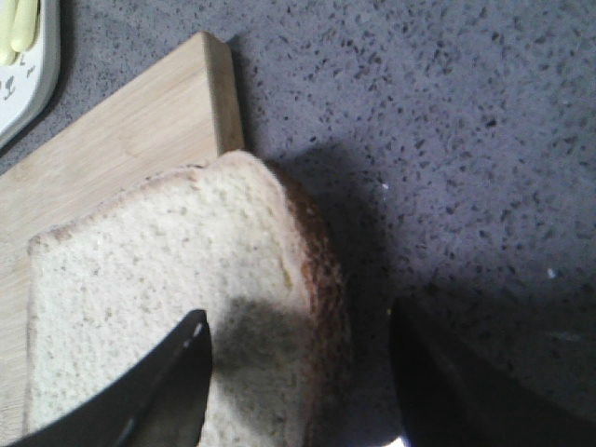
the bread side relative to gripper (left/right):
left
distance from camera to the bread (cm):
13.5
